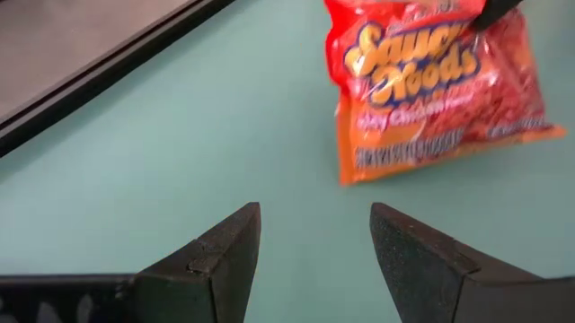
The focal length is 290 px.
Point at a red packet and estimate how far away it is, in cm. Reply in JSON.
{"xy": [431, 81], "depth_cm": 17.4}
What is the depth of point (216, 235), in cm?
7.7
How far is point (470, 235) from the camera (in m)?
0.197
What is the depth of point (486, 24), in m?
0.166
